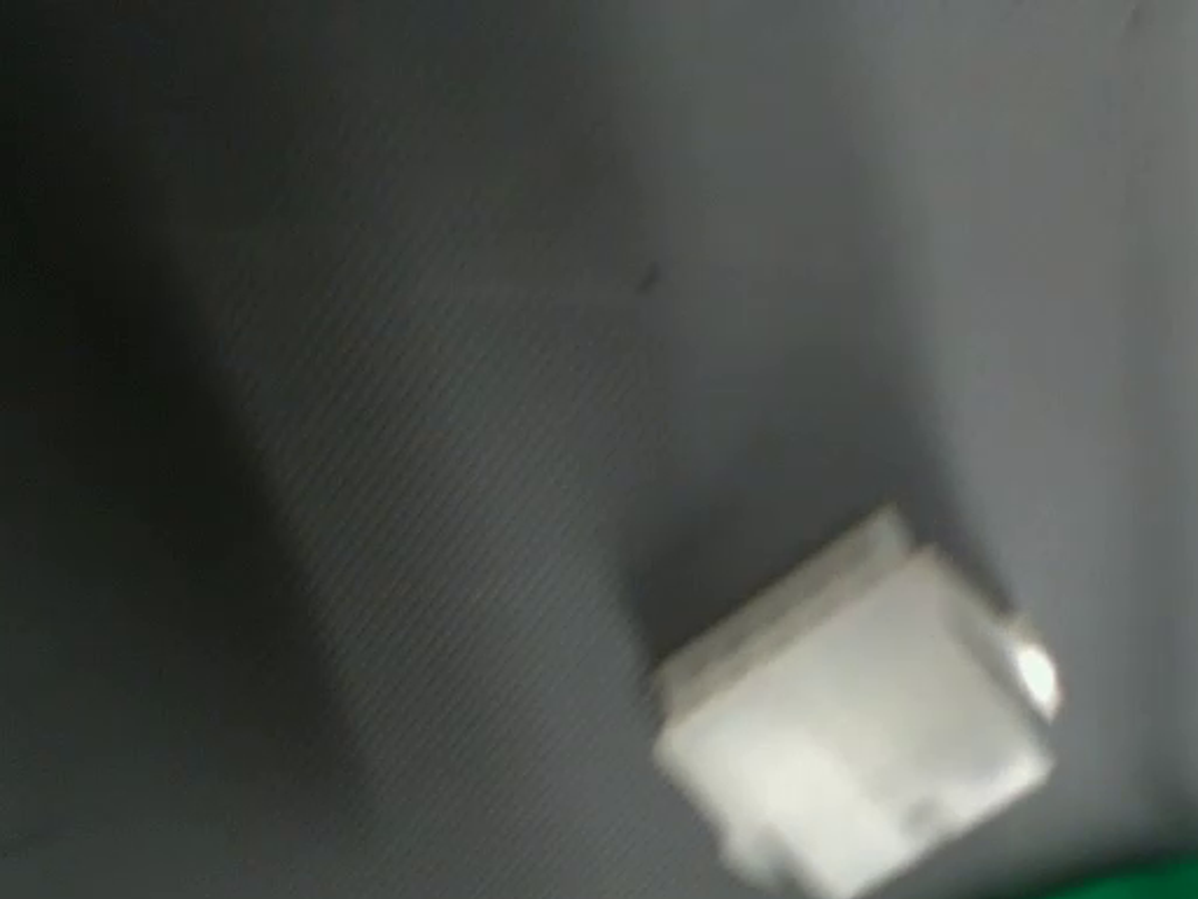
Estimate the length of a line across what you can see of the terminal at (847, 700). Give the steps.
Actual span ≈ 2.7 cm
Edges: (768, 588), (947, 842)
Apparent span = √((947 − 768)² + (842 − 588)²) = 311 px
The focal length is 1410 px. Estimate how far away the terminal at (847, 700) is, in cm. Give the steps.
Depth = focal length × actual span ÷ apparent span = 1410 × 2.7 ÷ 311 = 12.2 cm
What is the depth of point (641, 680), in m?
0.13
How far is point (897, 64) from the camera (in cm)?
10.4
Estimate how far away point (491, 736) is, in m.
0.13
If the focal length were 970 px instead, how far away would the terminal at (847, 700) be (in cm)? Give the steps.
Depth = focal length × actual span ÷ apparent span = 970 × 2.7 ÷ 311 = 8.4 cm
